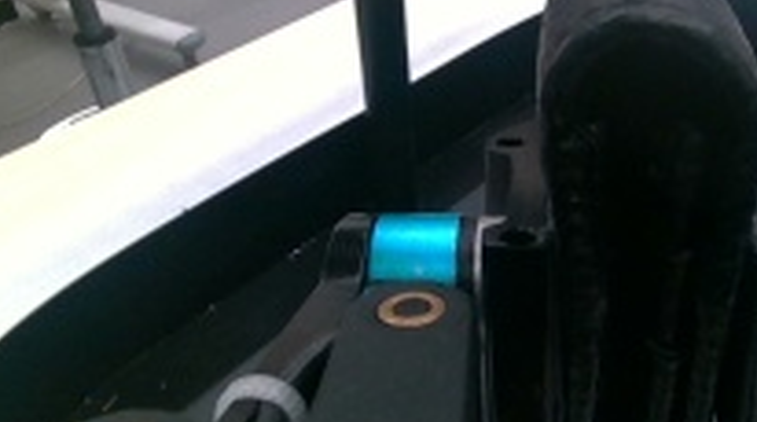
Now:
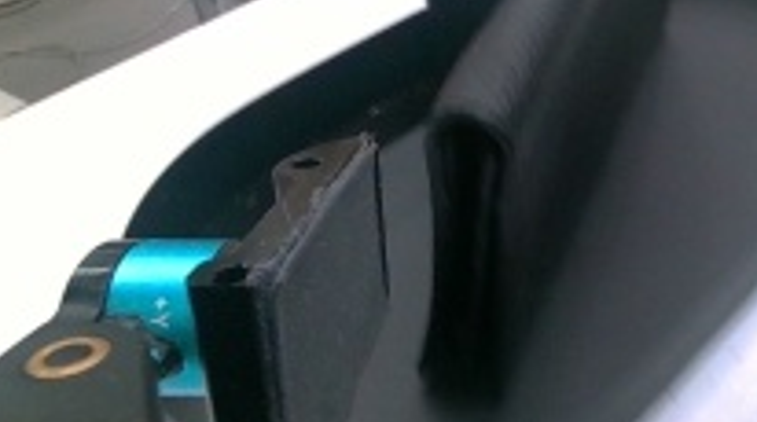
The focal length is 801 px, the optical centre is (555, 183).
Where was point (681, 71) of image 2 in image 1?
hidden
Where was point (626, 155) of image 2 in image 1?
hidden
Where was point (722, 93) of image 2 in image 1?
hidden
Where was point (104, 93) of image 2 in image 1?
out of view
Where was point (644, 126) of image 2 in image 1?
hidden
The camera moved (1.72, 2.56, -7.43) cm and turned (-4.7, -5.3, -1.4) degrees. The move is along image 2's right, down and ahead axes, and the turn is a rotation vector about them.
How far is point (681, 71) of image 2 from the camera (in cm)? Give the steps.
Match in image 1: hidden, so can't triangulate
Depth by eye: about 31.5 cm
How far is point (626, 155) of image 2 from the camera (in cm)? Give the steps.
Match in image 1: hidden, so can't triangulate
Depth by eye: about 27.7 cm
